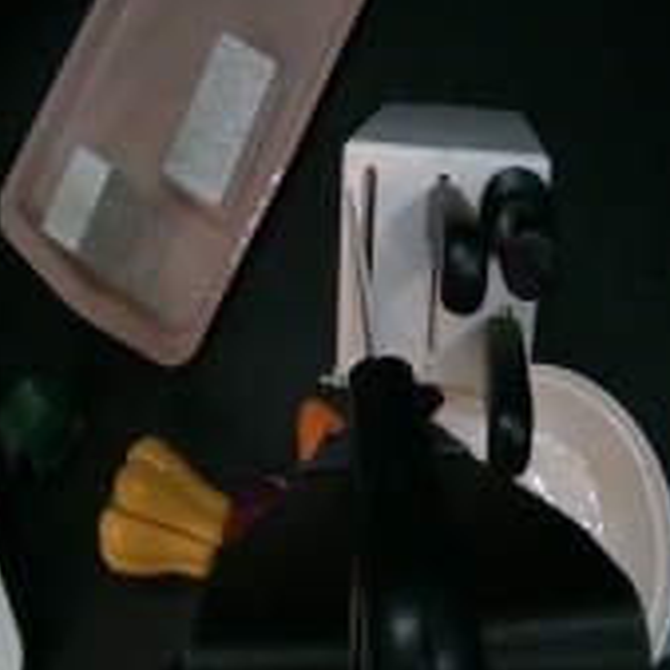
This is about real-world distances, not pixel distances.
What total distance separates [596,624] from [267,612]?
38 millimetres

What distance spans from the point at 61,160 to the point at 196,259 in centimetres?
10.5

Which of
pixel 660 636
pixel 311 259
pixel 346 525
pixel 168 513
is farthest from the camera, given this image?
pixel 311 259

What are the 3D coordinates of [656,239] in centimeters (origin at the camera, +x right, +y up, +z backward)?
(17.4, 3.9, -33.3)

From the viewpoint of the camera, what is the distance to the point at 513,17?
37.1 cm

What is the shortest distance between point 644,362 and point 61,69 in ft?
1.21

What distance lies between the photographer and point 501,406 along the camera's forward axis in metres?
0.18

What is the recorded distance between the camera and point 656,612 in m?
0.25

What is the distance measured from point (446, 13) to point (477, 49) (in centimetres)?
2.7

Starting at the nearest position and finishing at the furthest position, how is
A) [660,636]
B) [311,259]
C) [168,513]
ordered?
[660,636] → [168,513] → [311,259]

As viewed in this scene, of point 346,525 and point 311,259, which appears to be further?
point 311,259

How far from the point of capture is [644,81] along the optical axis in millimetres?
351

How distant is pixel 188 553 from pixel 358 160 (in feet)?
0.58

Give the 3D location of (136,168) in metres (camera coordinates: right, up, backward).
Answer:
(-0.121, 0.076, -0.386)

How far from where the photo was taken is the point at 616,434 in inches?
10.56

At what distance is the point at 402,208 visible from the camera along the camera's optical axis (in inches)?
8.83

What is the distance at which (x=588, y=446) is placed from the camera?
11.29 inches

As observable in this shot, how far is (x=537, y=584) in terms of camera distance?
0.07 meters

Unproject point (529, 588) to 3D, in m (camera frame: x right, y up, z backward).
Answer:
(0.024, -0.023, -0.074)

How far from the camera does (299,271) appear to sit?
1.187ft

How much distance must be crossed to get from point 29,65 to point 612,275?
1.240ft

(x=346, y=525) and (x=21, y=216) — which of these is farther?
(x=21, y=216)

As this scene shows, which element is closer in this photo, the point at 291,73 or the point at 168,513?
the point at 168,513
